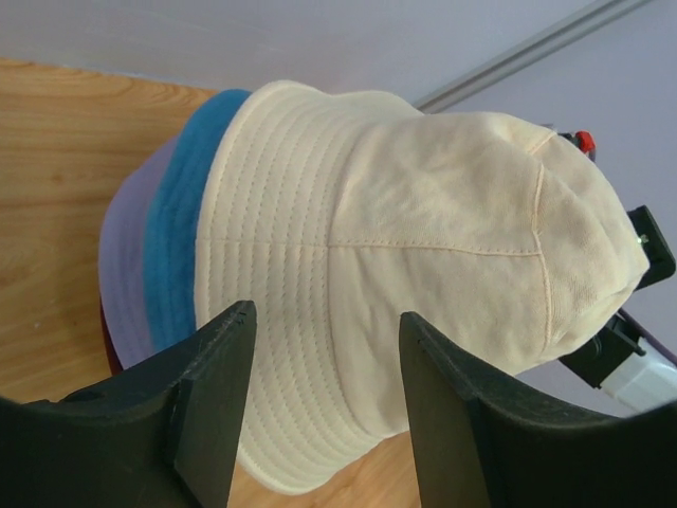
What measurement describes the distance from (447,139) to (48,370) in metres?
0.294

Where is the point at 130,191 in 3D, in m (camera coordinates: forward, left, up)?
(0.247, 0.114, 0.034)

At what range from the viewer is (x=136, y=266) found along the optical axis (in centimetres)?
22.2

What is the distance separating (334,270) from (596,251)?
10.2 centimetres

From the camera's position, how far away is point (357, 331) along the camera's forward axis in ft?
0.630

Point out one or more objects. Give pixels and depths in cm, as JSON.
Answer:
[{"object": "beige hat", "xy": [401, 233], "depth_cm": 18.8}, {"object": "lavender hat", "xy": [124, 265], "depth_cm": 22.8}]

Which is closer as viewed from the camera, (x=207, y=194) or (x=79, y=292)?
(x=207, y=194)

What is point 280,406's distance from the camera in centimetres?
20.3

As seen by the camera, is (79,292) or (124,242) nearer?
(124,242)

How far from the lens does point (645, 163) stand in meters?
0.660

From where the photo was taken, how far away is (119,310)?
23.0 centimetres

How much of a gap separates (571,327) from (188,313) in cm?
16.0

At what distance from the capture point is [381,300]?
188mm

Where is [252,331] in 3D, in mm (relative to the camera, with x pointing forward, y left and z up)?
(141, 27, -24)

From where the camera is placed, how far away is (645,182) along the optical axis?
664 mm

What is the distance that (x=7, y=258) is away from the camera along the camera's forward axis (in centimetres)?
30.2

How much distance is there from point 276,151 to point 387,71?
48.3 centimetres

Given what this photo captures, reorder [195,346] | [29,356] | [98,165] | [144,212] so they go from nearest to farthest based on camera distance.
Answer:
[195,346]
[144,212]
[29,356]
[98,165]
